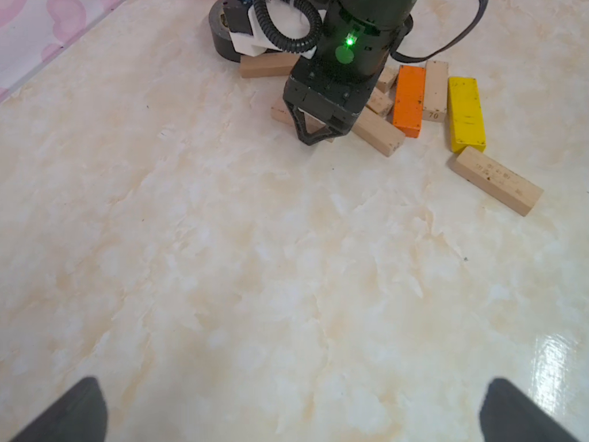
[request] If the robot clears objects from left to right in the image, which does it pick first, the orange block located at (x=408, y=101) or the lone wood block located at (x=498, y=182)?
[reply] the orange block
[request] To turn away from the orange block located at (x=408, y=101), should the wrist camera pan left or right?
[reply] left
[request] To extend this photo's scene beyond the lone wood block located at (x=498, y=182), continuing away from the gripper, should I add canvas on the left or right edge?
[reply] right
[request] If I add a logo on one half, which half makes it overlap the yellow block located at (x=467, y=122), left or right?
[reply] right
